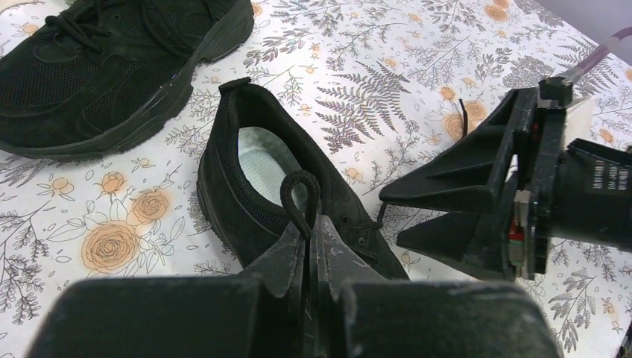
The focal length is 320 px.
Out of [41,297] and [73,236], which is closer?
[41,297]

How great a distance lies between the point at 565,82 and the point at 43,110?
1.290 ft

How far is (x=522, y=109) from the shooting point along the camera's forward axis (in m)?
0.203

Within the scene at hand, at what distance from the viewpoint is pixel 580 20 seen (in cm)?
54.0

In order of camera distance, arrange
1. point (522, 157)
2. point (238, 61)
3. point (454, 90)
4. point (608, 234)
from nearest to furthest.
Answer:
point (608, 234)
point (522, 157)
point (238, 61)
point (454, 90)

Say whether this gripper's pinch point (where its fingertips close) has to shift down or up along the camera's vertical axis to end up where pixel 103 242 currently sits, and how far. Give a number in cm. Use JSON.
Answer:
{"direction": "down", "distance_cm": 2.7}

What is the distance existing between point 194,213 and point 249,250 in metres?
0.099

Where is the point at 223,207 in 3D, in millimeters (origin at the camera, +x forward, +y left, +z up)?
(202, 59, -16)

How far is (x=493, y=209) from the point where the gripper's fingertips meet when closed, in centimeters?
10.4

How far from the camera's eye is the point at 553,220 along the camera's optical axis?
188 millimetres

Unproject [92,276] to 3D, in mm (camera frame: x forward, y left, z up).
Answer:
(231, 164, -68)

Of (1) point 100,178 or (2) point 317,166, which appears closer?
(2) point 317,166

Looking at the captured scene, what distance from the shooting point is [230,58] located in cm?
35.8

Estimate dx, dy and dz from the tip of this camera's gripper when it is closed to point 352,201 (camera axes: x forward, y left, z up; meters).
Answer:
(0.047, -0.023, 0.007)

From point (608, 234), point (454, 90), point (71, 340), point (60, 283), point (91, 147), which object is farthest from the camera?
point (454, 90)

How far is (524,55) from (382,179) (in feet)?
1.111

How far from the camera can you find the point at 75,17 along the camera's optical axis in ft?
0.794

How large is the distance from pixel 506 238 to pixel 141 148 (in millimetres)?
295

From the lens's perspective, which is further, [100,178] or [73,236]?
[100,178]

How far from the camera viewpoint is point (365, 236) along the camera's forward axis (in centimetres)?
18.7

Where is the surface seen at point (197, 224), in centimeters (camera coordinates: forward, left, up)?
(26.3, 9.9, -3.4)

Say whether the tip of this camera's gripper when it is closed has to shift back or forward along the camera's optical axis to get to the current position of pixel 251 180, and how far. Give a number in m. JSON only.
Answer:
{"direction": "forward", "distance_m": 0.081}

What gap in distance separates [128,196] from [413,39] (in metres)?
0.396

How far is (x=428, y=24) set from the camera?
46.3cm

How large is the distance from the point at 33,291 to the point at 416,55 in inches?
17.92

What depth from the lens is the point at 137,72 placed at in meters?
0.259

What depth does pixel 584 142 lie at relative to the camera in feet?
0.637
